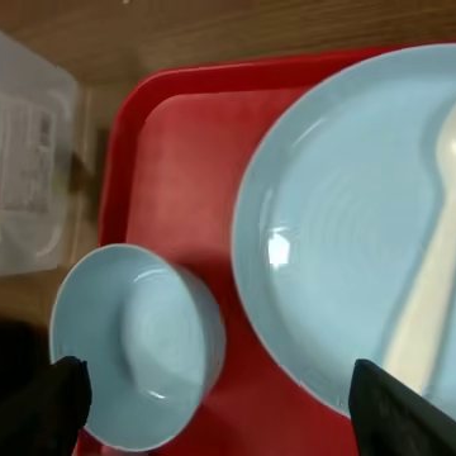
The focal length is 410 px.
Is the gap between the fingertips and the red tray at 183,166 smaller than 50 cm? (yes/no)
Yes.
Tell me the distance from the viewpoint to the white spoon at 447,234. I need it in cm. Answer in a sentence.
The camera's distance to the white spoon at 447,234 comes out to 19.8 cm.
Looking at this frame, how far are the fingertips from the light blue plate at 321,228 in cm? Answer in a sentence.
From the fingertips, the distance to the light blue plate at 321,228 comes to 15.3 cm.
